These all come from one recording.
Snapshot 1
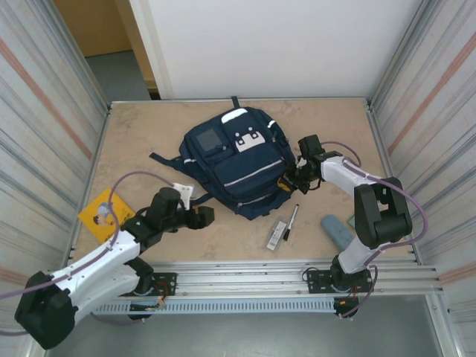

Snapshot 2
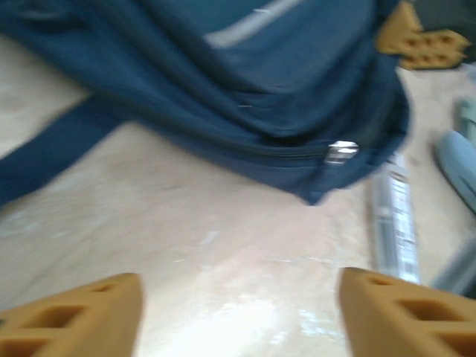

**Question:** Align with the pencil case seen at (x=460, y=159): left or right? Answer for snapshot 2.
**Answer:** Looks like right.

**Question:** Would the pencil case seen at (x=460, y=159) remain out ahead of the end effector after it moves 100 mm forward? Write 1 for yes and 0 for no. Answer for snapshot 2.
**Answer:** 1

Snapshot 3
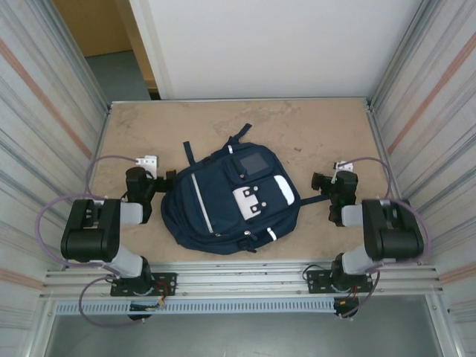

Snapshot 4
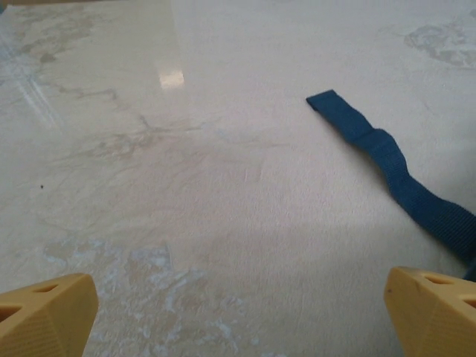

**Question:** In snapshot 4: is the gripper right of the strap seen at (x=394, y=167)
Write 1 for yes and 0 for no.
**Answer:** 0

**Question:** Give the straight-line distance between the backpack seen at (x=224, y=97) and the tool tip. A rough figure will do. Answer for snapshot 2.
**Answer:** That's about 112 mm.

